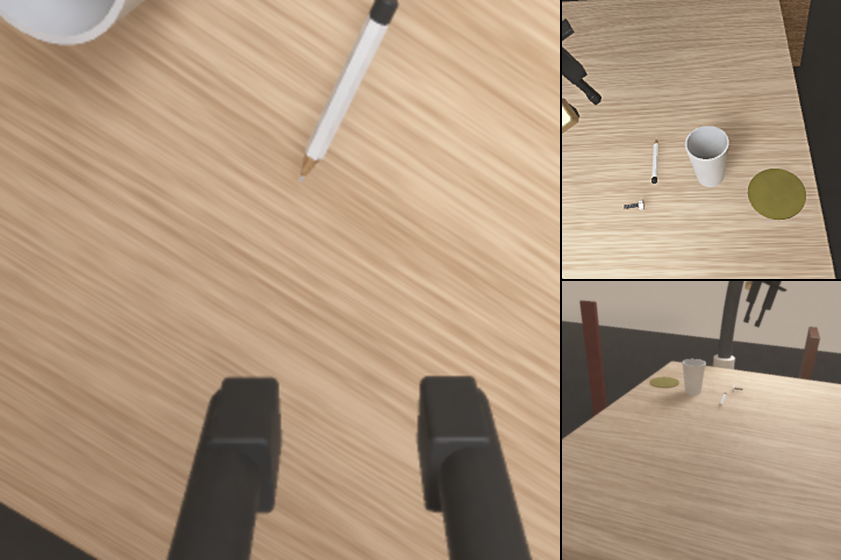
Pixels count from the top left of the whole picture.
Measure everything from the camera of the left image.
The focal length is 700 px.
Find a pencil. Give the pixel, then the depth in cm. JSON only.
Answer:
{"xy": [349, 78], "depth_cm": 32.1}

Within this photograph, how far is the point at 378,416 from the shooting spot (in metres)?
0.46

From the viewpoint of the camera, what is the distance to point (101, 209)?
448 millimetres

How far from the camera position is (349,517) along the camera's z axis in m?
0.54

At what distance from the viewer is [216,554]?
9.7 centimetres

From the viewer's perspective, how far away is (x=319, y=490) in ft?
1.75

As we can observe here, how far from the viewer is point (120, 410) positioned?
0.57 meters

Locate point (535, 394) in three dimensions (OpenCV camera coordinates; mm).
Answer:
(150, 67, 399)

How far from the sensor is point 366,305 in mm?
410

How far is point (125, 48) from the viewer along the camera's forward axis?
372 millimetres

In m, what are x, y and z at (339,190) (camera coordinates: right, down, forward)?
(0.032, -0.047, 0.371)
